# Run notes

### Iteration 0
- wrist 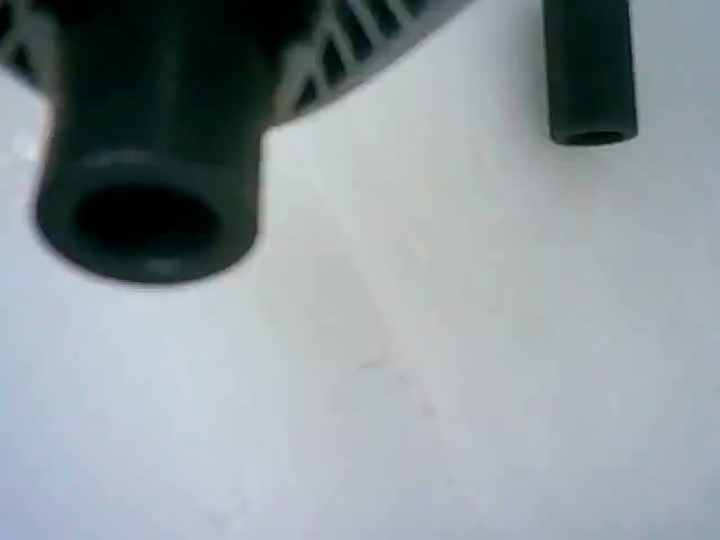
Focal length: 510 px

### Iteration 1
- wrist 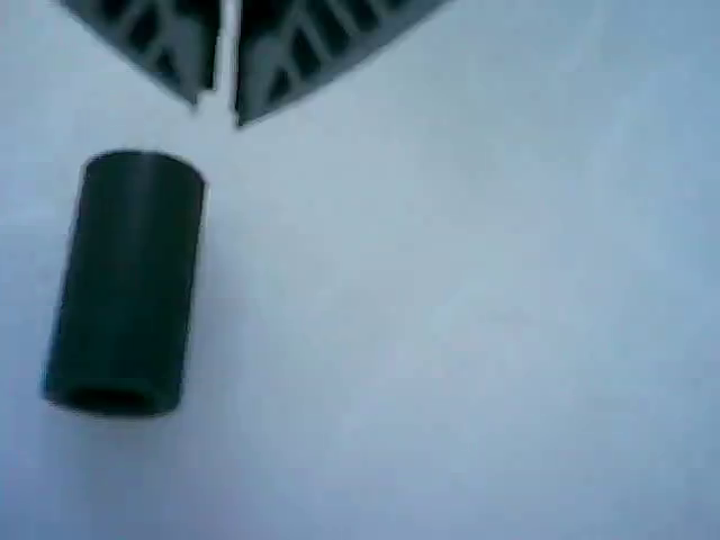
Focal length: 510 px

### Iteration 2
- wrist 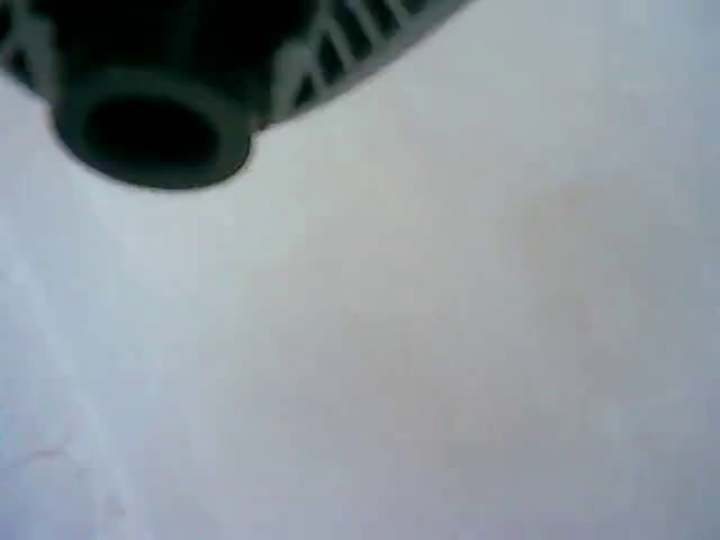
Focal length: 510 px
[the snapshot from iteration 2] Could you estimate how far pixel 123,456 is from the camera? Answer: 235 mm
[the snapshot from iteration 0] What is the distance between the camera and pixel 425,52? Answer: 254 mm
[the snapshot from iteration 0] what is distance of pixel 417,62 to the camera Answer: 254 mm
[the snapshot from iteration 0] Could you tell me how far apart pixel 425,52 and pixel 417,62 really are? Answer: 6 mm
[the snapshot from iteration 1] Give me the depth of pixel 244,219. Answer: 251 mm
